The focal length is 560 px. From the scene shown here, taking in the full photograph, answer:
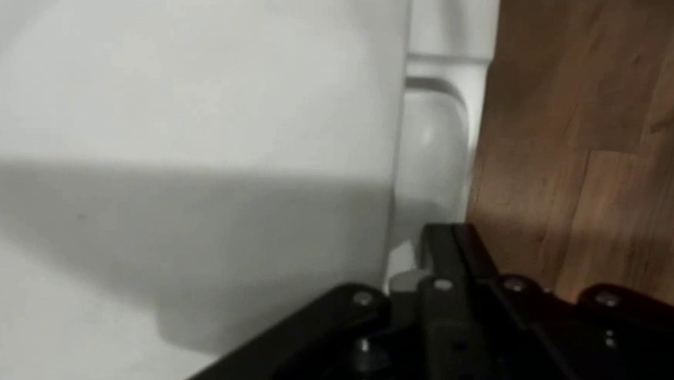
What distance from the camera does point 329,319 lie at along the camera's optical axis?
11.2 centimetres

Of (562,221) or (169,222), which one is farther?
(562,221)

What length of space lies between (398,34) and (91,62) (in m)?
0.072

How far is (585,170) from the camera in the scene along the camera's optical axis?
943mm

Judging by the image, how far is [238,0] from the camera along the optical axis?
0.126 m

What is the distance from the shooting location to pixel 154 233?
133 millimetres

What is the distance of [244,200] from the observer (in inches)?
5.45

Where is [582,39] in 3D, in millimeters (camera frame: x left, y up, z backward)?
(-379, 231, -870)

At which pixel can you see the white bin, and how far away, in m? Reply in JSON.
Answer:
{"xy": [184, 100], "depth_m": 0.128}

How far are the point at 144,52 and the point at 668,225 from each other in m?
1.140

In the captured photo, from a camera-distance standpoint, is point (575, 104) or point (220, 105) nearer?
point (220, 105)

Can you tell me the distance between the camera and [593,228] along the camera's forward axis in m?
0.986

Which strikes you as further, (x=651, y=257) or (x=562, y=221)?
(x=651, y=257)

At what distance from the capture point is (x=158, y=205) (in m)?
0.132

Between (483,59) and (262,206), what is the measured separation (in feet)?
0.256

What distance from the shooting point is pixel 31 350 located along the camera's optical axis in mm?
131

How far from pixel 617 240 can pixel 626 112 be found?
235mm

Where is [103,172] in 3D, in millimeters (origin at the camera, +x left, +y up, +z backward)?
(51, 4, -126)
